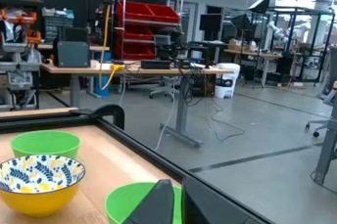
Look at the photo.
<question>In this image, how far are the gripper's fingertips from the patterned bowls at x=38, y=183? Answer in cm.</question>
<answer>40.2</answer>
